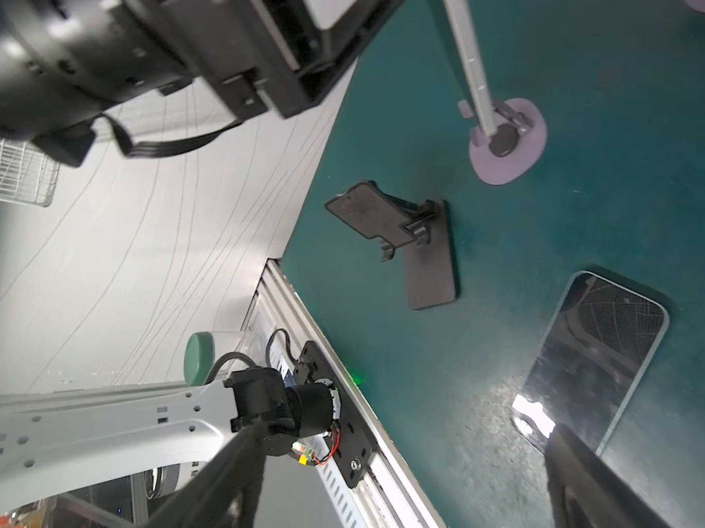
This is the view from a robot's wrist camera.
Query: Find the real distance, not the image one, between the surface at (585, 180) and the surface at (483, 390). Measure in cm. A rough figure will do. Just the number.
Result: 21
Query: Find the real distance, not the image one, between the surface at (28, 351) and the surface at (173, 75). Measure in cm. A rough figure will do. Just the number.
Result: 66
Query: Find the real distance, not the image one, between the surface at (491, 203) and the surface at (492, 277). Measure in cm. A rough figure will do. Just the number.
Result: 7
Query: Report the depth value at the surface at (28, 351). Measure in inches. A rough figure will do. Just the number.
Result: 24
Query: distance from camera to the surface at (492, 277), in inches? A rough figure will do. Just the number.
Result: 13
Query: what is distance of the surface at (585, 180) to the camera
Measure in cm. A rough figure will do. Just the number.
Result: 27
